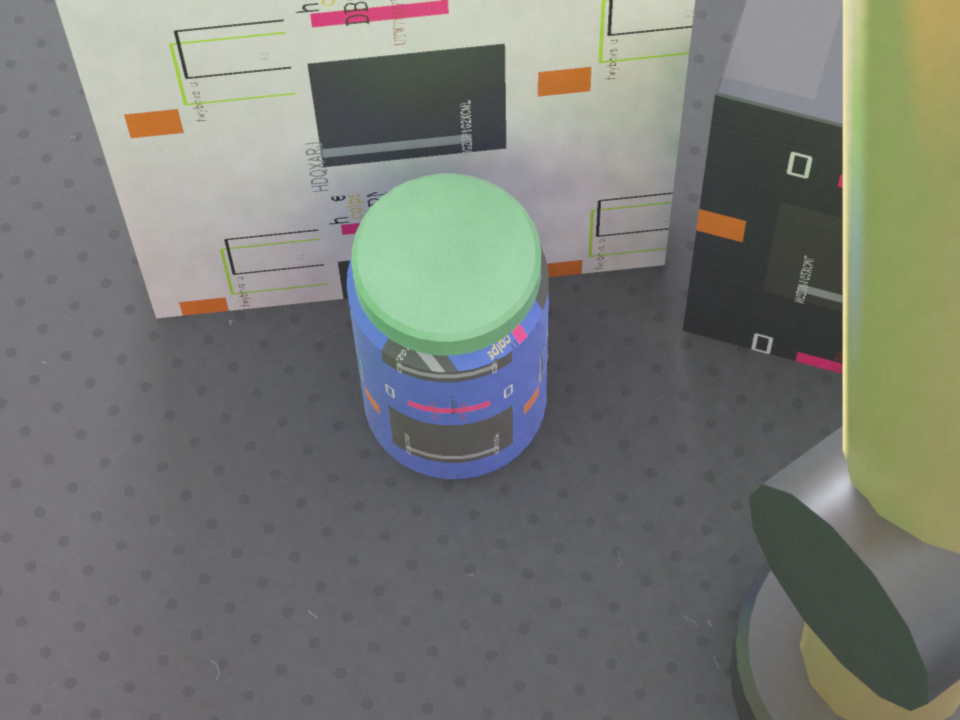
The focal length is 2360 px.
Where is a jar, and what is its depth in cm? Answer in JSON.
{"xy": [450, 324], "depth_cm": 78.6}
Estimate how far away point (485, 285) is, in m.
0.792
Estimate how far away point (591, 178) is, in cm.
86.1
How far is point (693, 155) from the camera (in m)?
0.952
